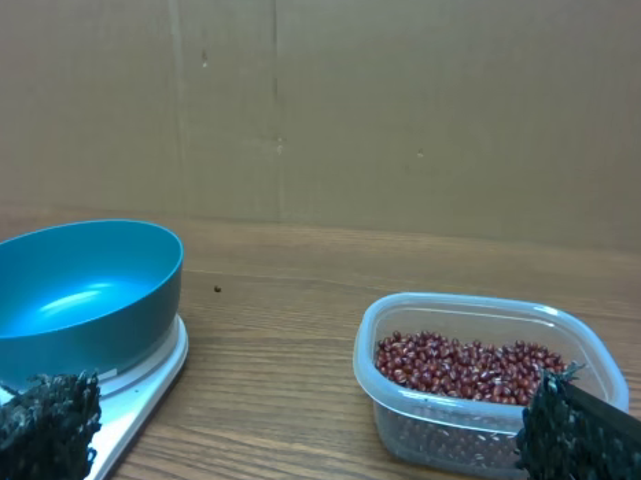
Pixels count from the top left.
[request] Which of the bright blue bowl seen at (58,295) and the surface at (472,184) is at the front, depth-wise?
[reply] The bright blue bowl seen at (58,295)
[request] I need to know which of the brown cardboard wall seen at (431,100) and the white scale seen at (132,412) is farther from the camera.
[reply] The brown cardboard wall
[request] Which of the surface at (207,401) or the surface at (619,207) is the shorter distance from the camera?
[reply] The surface at (207,401)
[request] Which is further into the scene, the surface at (81,192) or the surface at (577,129)?
[reply] The surface at (81,192)
[request] Judging from the image, how far is the brown cardboard wall seen at (431,100) from the surface at (577,129)? Give it in meters.
[reply] 0.176 meters
[request] camera to the surface at (236,165) distance pls
Give it in meters.
[reply] 0.632 meters
[request] How far apart, point to point, are the bright blue bowl seen at (58,295) and the white scale seen at (132,412)? Give it in meters.
[reply] 0.144 meters
[request] In three-dimensional space, how far apart are the surface at (207,401) and the surface at (81,192)? Give it in meters.
[reply] 0.501 meters
